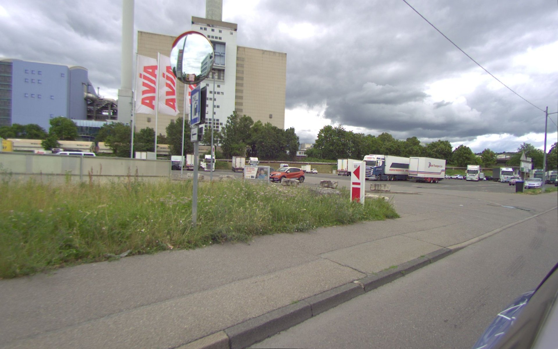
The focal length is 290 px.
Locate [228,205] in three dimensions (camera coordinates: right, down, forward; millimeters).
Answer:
(-984, 689, 6079)

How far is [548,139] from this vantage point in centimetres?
2814

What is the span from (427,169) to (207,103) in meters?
48.1

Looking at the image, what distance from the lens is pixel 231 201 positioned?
5.94 m

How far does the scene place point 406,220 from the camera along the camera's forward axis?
803 cm

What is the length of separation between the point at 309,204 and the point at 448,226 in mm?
4090

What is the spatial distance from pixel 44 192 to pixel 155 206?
2.40 m

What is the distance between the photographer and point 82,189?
23.9 ft

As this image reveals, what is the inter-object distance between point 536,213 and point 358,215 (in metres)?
9.88

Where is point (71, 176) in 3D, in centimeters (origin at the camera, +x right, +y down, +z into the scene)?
(-535, 14, 758)

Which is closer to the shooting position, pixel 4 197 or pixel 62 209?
pixel 62 209

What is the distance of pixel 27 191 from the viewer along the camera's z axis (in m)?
5.64

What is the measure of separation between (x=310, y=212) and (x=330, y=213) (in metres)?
0.69

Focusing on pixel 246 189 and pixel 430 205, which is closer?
pixel 246 189

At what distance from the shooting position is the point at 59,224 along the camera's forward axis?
4.36 meters

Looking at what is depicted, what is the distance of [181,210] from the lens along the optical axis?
18.2 ft

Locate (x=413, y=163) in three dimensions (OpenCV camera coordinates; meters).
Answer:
(22.70, -1.25, 47.20)

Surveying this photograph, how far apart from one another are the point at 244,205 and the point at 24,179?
15.4 ft

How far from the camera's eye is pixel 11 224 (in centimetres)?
323

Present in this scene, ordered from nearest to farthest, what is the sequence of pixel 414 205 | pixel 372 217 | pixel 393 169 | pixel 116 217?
pixel 116 217 < pixel 372 217 < pixel 414 205 < pixel 393 169

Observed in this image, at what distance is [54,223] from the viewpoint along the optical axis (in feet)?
13.7

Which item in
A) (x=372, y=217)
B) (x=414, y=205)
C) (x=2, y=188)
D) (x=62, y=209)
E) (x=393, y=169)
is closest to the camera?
(x=62, y=209)

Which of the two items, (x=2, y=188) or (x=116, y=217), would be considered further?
(x=2, y=188)
